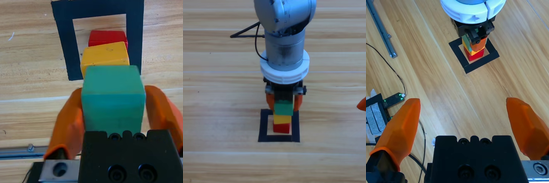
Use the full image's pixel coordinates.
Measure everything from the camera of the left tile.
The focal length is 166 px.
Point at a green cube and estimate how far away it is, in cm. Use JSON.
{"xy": [113, 99], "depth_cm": 10.5}
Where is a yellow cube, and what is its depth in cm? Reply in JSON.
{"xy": [105, 56], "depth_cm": 14.0}
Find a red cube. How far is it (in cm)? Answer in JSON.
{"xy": [108, 36], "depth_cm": 18.0}
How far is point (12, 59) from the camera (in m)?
0.219
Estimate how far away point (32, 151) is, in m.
0.309
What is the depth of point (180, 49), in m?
0.212
